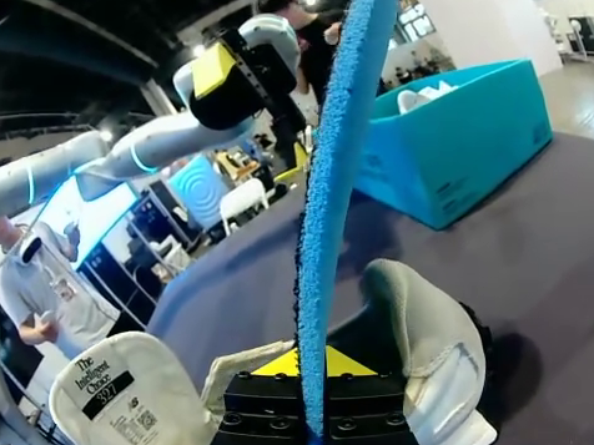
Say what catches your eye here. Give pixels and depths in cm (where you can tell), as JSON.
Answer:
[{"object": "insole", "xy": [338, 157]}, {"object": "shoe", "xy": [429, 339], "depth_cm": 8.3}]

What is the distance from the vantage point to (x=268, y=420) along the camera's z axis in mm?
62

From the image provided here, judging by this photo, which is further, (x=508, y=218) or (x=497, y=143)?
(x=497, y=143)

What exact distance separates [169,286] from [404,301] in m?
0.908

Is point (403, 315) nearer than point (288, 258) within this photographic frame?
Yes

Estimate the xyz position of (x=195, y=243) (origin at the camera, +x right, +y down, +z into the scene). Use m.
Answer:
(-1.999, 0.378, 4.879)

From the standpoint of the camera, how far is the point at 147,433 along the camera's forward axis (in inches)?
3.37

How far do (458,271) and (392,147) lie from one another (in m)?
0.146

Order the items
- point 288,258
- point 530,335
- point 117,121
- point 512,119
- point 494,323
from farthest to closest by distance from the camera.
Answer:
point 117,121 → point 288,258 → point 512,119 → point 494,323 → point 530,335

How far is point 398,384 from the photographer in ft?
0.227

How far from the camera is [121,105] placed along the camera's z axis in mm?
5213

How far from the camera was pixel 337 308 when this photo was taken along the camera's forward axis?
26.7cm

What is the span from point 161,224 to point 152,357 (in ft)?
16.377

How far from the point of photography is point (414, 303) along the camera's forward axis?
3.54 inches

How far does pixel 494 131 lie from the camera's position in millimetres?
241

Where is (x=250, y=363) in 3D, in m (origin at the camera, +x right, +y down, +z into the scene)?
(-0.023, 0.064, 0.107)

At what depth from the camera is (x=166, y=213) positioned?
4.584 m

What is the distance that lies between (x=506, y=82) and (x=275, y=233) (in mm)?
526
